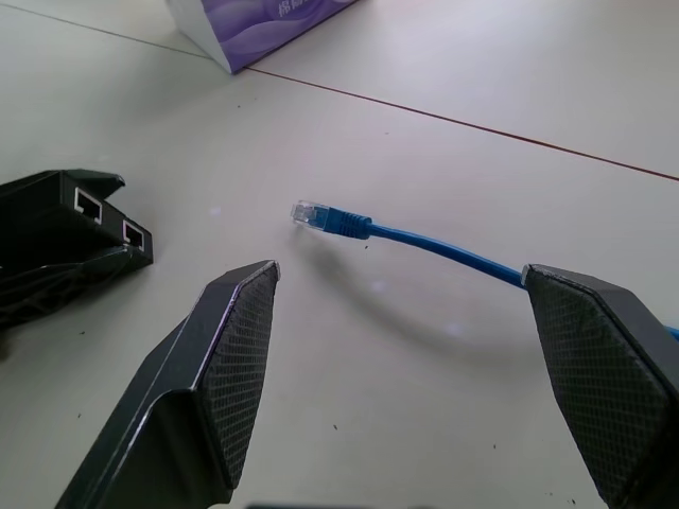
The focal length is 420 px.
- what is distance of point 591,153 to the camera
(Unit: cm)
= 19.0
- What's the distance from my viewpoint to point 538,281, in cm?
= 9.5
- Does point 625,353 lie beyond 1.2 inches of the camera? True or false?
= True.
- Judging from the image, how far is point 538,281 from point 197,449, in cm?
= 7.8
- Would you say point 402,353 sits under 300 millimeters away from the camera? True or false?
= True.
